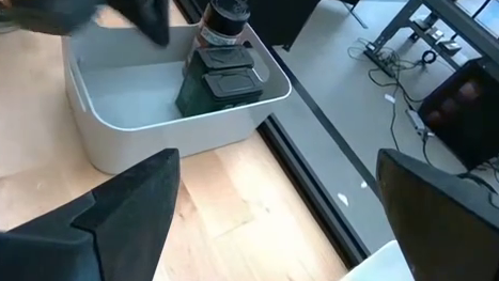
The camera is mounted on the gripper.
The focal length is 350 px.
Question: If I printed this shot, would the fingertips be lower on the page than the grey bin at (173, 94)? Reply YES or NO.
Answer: YES

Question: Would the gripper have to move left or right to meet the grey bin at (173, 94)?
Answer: left

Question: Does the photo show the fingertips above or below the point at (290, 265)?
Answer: above

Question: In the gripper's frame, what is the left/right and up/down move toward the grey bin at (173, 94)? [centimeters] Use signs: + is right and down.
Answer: (-9.2, 7.4)

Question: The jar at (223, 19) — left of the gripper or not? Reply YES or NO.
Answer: YES

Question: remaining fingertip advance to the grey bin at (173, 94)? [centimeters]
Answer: 27.1

